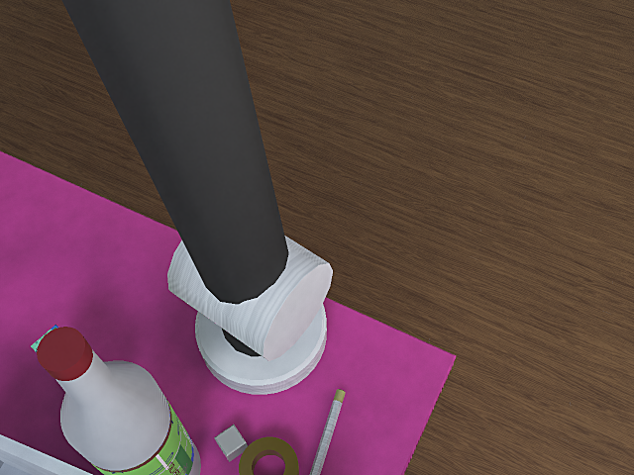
Q1. The cube @ (x=231, y=442) and the bottle @ (x=115, y=411): distance?
A1. I'd say 0.21 meters.

Q2. Can you tell how far the cube @ (x=231, y=442) is from the camera?
A2. It's roughly 0.70 meters from the lens.

Q3. Which one is more in the foreground, point (x=15, y=74) or the bottle @ (x=115, y=411)?
A3. The bottle @ (x=115, y=411) is nearer the lens.

Q4. What's the depth of point (x=17, y=95) in this frame?
A4. 2.14 meters from the camera.

